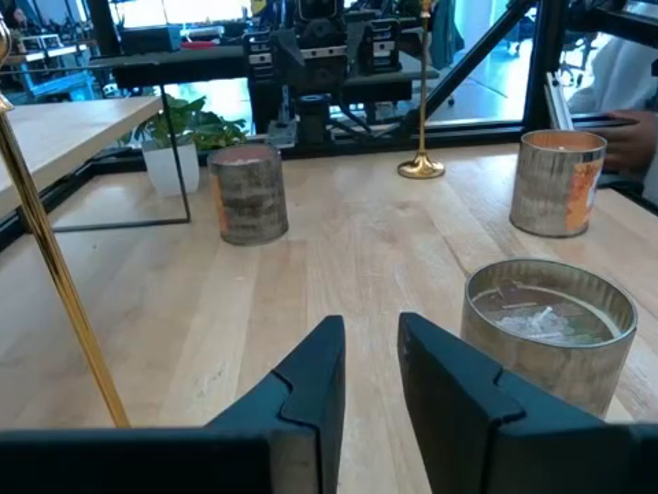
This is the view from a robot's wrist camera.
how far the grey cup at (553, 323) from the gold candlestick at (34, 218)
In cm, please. Just about 22.9 centimetres.
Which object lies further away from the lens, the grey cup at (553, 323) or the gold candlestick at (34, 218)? The grey cup is the more distant one.
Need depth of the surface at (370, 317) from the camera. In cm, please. Close to 35.5 centimetres.
